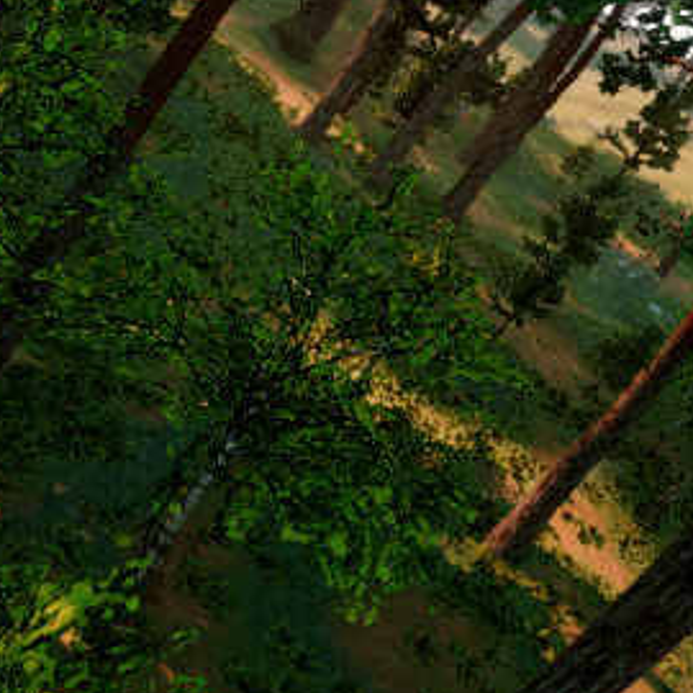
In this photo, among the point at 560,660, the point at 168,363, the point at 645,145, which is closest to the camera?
the point at 560,660

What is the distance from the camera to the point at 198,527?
1531 centimetres

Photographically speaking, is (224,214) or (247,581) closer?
(247,581)

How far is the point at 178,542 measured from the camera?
14.9 m

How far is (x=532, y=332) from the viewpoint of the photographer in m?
32.8

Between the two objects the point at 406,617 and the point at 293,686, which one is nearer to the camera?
the point at 293,686

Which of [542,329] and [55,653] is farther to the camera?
[542,329]

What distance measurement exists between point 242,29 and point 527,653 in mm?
33407

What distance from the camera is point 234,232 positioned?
26.1 m

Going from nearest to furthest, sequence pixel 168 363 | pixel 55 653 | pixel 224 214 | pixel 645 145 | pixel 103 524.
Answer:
pixel 55 653 → pixel 103 524 → pixel 168 363 → pixel 224 214 → pixel 645 145

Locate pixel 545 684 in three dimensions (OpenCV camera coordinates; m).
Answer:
(2.90, 4.86, 13.12)

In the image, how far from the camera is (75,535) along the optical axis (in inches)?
543

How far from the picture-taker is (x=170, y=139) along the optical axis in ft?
85.3

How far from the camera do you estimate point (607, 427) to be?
17.5 metres

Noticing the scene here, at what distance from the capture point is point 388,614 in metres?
15.7

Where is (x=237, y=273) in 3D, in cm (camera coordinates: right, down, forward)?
(-344, -242, 2534)

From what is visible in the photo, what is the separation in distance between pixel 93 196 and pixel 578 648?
9.89 m

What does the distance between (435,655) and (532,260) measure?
28424 millimetres

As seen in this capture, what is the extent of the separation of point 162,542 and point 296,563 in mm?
3609

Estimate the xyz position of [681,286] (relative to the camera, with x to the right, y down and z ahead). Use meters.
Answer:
(18.90, -3.77, 47.47)

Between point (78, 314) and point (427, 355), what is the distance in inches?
495

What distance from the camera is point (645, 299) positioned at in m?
40.9

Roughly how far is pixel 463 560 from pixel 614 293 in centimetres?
2664
